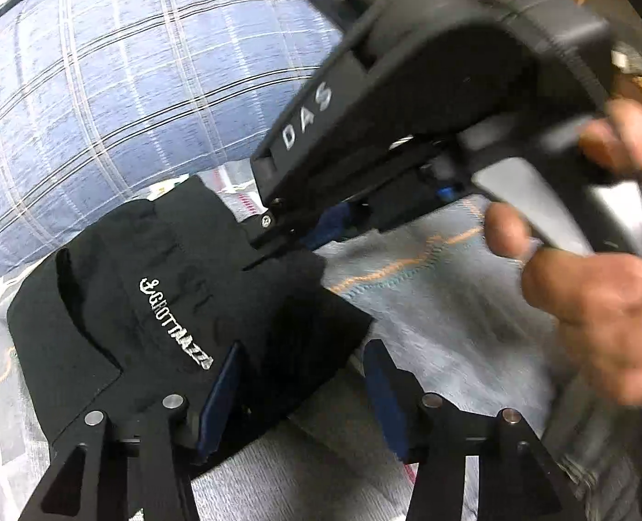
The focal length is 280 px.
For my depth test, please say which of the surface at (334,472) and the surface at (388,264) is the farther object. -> surface at (388,264)
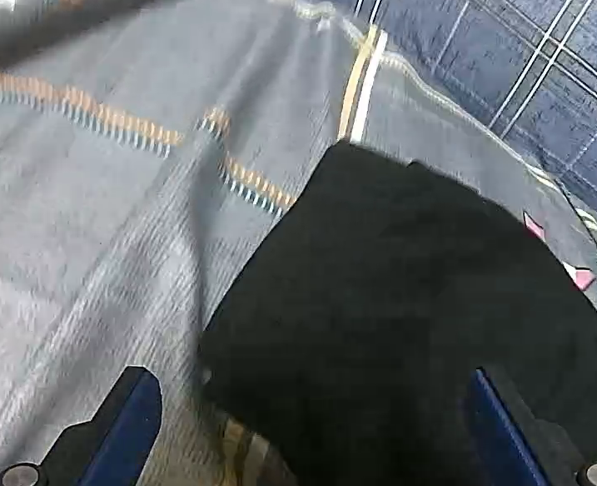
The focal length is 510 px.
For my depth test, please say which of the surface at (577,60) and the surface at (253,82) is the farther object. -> surface at (577,60)
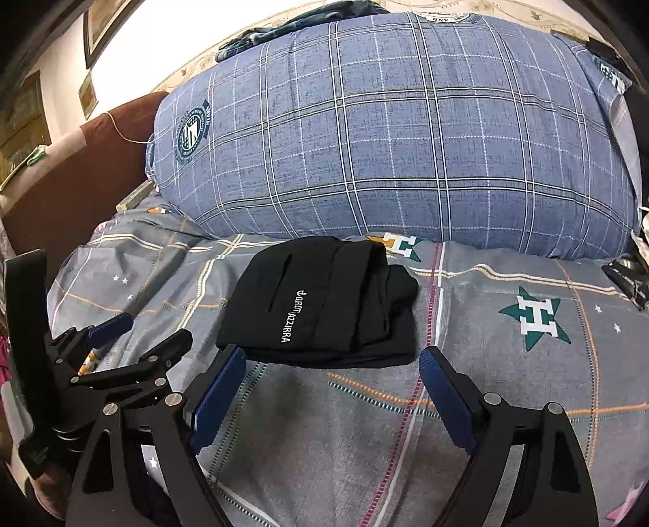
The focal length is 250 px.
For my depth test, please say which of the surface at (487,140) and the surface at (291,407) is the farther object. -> surface at (487,140)
